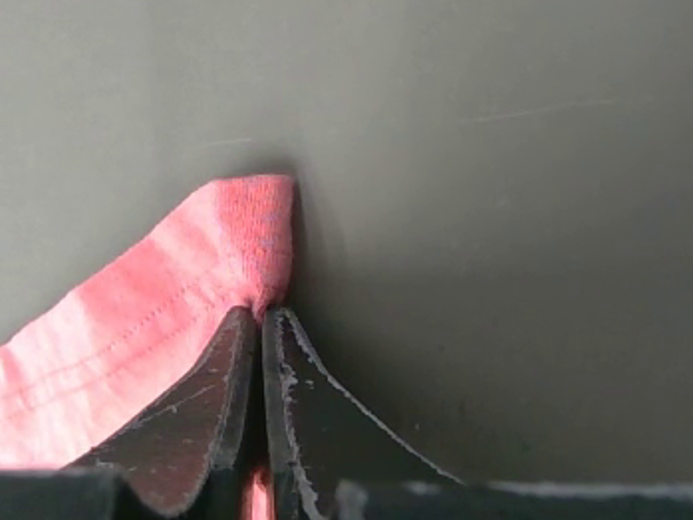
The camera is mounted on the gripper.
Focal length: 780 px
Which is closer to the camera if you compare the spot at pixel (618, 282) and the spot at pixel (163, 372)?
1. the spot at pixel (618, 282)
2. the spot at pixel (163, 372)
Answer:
1
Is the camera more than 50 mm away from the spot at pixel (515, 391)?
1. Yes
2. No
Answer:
1
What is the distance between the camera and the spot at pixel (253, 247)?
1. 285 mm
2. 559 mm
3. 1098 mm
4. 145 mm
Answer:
4
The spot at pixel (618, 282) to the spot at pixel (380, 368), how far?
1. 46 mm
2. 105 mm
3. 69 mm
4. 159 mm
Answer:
1
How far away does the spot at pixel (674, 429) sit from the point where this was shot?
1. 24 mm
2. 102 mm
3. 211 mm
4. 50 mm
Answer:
2
